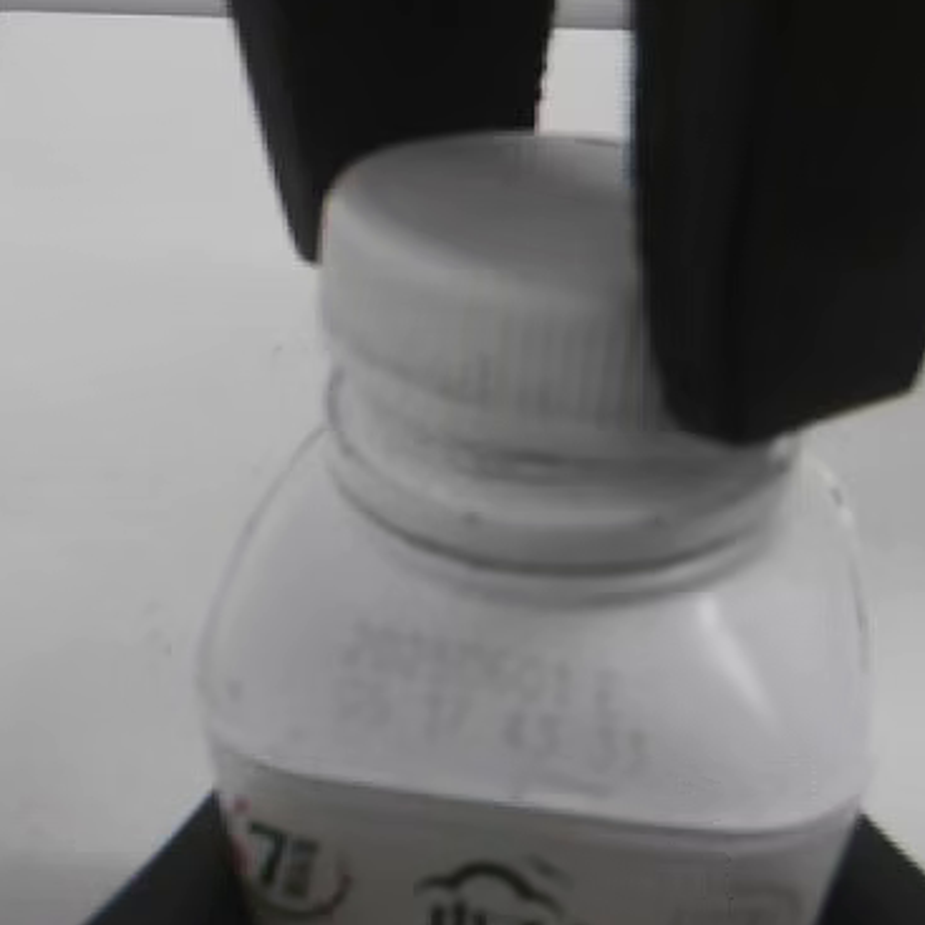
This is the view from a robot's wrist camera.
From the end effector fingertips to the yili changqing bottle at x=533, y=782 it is 36mm.
